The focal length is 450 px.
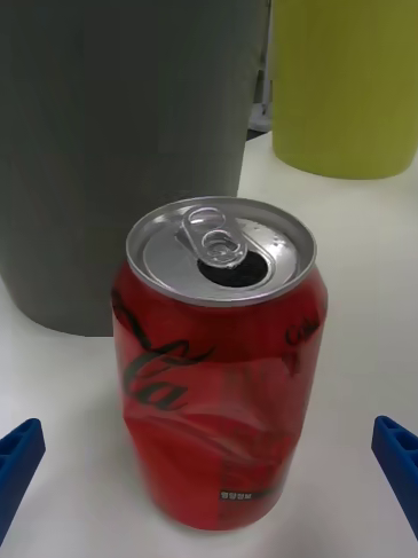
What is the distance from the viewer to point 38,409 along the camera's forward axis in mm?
232

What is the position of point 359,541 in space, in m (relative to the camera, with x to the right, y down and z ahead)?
(0.062, 0.109, 0.180)

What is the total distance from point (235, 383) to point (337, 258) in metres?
0.25

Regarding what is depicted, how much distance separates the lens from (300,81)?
423 mm

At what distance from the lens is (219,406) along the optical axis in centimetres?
12.8

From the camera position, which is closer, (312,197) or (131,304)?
(131,304)

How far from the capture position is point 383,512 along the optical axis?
18.9 cm

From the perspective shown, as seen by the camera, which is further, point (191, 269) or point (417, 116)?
point (417, 116)

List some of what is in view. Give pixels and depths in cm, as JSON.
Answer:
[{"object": "can", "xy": [219, 360], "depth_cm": 11.5}]

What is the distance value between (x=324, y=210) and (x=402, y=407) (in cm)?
21.8

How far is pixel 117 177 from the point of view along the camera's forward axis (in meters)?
0.21

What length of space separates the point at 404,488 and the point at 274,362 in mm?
51

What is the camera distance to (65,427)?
0.22 metres

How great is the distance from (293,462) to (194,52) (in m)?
0.19

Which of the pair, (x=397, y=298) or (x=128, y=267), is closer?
(x=128, y=267)

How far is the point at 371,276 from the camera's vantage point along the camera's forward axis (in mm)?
329

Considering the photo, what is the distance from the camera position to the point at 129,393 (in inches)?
5.59

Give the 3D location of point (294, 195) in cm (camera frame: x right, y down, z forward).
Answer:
(8.2, -7.9, 43.2)
